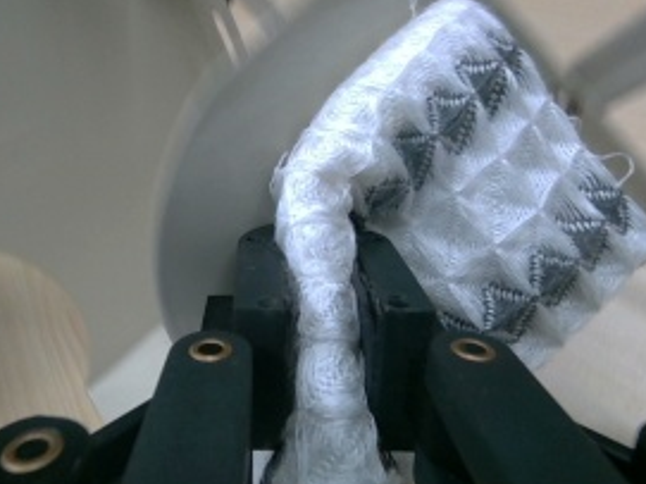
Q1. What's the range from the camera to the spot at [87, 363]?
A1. About 0.250 m.

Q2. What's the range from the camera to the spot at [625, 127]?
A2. About 0.254 m.

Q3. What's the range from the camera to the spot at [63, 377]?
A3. About 0.248 m.

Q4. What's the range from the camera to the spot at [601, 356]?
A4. About 0.194 m.

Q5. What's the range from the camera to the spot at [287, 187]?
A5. About 0.095 m.

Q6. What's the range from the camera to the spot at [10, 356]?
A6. About 0.267 m.

